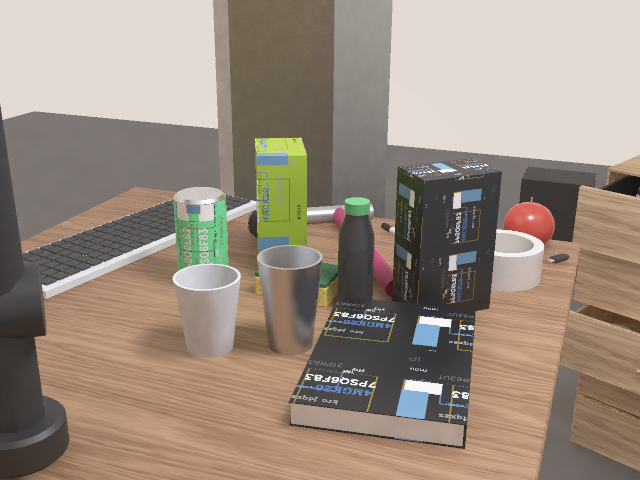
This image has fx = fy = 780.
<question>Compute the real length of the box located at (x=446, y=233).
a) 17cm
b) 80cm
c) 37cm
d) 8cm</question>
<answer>a</answer>
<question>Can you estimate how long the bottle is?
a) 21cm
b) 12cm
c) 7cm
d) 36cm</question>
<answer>b</answer>
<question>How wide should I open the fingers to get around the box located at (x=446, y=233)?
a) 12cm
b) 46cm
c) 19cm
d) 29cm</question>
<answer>a</answer>
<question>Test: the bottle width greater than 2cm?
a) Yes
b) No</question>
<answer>a</answer>
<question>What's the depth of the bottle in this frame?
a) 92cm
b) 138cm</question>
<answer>a</answer>
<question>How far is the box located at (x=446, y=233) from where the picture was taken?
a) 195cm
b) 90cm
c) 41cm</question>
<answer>b</answer>
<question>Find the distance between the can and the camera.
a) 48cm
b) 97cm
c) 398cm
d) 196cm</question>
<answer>b</answer>
